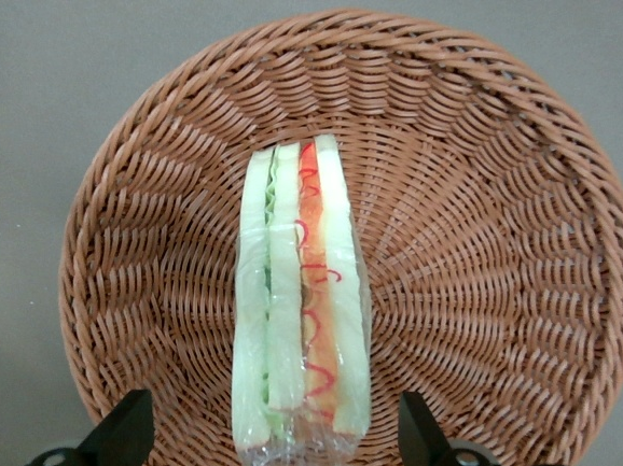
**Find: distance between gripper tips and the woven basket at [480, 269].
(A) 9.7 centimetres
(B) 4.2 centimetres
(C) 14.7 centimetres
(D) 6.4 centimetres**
(C) 14.7 centimetres

